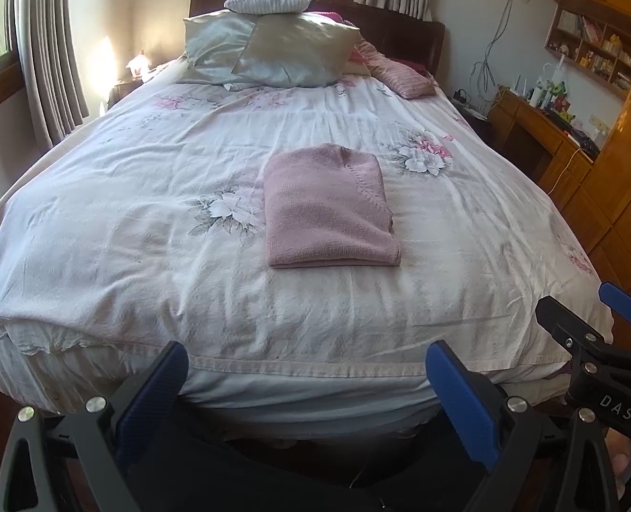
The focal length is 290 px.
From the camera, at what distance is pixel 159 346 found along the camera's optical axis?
35.8cm

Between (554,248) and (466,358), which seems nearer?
(466,358)

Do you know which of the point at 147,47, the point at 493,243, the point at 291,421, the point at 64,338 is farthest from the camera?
the point at 147,47

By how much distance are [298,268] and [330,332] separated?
0.110 meters

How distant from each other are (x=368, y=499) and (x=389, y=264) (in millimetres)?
352

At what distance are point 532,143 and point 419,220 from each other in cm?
235.3

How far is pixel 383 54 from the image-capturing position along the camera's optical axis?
1.698 meters

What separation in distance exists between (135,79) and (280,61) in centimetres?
126.1

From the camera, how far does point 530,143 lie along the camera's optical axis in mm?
1910

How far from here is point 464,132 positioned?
1.080 m

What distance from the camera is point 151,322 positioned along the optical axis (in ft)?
1.160

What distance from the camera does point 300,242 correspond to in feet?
1.429

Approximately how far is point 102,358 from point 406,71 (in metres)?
1.706

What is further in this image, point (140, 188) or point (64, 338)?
point (140, 188)

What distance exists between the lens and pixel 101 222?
404 mm

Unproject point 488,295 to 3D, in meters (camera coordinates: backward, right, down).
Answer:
(-0.468, 0.321, 0.071)

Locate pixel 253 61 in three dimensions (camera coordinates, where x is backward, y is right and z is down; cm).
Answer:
(-93.4, -23.3, -75.9)

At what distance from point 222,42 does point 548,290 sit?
4.589ft

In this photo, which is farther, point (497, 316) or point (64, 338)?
point (497, 316)

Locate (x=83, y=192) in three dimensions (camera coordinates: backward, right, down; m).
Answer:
(-0.437, -0.462, -0.133)

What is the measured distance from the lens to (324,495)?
0.266m

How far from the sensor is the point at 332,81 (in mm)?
1072

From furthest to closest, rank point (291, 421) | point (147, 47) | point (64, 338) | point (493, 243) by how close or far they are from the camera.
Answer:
point (147, 47) → point (493, 243) → point (291, 421) → point (64, 338)
